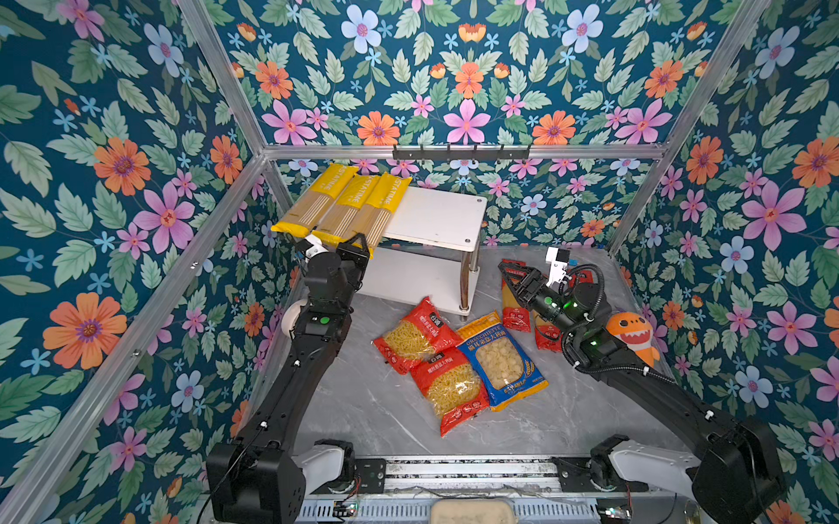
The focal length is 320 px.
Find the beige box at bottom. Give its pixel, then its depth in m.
(442, 511), 0.674 m
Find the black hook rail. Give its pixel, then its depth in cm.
(522, 154), 93.7 cm
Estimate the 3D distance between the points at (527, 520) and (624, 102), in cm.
105.6
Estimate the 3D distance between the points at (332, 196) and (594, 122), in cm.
75.0
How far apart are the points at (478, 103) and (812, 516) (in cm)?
112.2
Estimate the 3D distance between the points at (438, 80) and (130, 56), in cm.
60.7
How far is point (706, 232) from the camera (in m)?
0.835
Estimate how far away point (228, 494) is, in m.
0.394
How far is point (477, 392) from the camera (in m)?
0.832
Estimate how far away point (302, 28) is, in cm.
72.3
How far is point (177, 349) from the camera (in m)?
0.692
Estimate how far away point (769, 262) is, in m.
0.673
